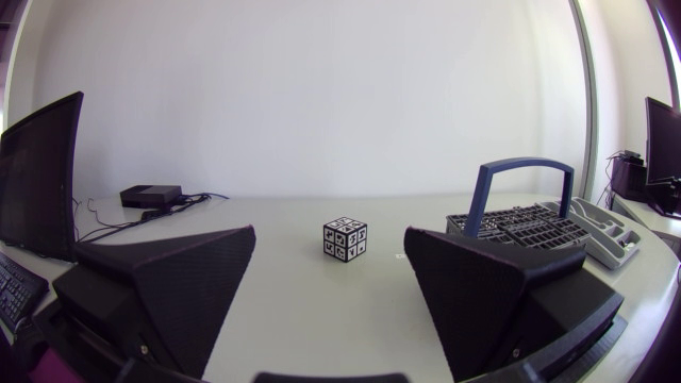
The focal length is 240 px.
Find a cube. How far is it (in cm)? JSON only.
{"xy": [344, 230], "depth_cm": 42.7}
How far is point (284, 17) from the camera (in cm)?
69.0
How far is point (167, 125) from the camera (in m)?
0.756
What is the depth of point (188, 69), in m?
0.717
